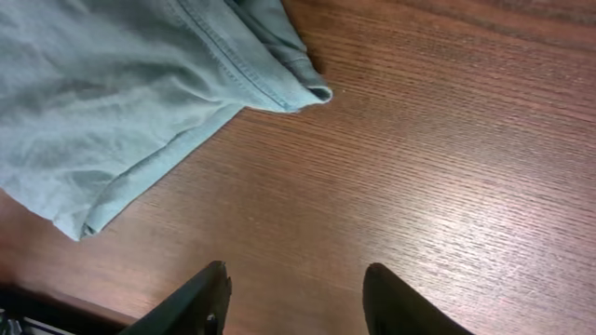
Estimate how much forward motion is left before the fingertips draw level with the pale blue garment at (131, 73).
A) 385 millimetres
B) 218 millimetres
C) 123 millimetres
C

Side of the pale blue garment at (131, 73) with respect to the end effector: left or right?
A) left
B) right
A

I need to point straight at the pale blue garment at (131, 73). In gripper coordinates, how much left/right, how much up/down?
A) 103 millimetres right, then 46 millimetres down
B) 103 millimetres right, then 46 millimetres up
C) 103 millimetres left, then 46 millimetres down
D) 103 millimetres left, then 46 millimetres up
D

